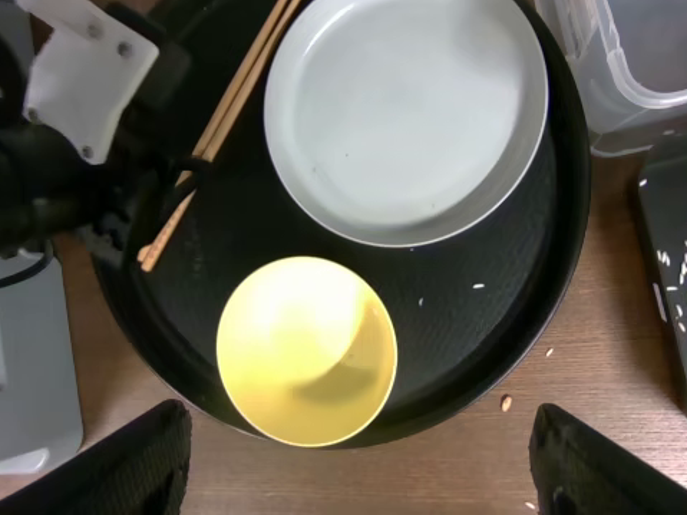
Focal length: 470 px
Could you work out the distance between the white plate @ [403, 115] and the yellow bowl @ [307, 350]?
0.177 m

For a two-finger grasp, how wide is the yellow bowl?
0.116 m

